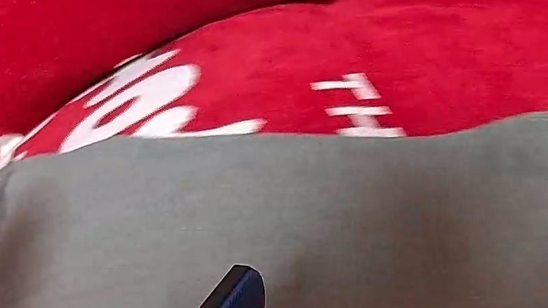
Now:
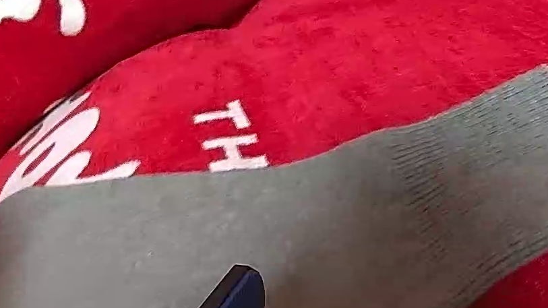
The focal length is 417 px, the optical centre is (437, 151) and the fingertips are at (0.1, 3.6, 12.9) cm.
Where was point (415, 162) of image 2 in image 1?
out of view
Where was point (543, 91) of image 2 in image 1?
out of view
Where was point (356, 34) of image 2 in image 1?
[490, 25]
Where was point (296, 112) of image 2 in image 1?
[431, 89]
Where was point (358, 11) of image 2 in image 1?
[486, 4]
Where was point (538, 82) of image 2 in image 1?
out of view
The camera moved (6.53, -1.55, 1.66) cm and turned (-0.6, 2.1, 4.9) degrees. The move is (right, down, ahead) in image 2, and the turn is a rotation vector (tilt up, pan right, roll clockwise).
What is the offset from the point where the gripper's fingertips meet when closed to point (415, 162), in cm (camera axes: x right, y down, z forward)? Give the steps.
In image 1: out of view, so can't triangulate
Depth: about 17.7 cm
Right of the camera = (x - centre x) * depth / focal length = (415 - 437) * 17.7 / 417 = -0.9 cm
Down from the camera = (y - centre y) * depth / focal length = (162 - 151) * 17.7 / 417 = 0.5 cm
From the fingertips = (right, down, depth) - fingertips = (-0.9, 0.5, 17.7) - (0.1, 3.6, 12.9) = (-1.0, -3.1, 4.8) cm
Would the fingertips close on that exact spot? no
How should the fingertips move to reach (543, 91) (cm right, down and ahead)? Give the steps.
In image 1: out of view, so can't triangulate
Depth: about 18.3 cm
Right of the camera: about 4.8 cm
Down from the camera: about -2.7 cm
From the fingertips = (right, down, depth) - fingertips = (4.8, -2.7, 18.3) - (0.1, 3.6, 12.9) = (4.7, -6.3, 5.4) cm
Would the fingertips close on that exact spot? no
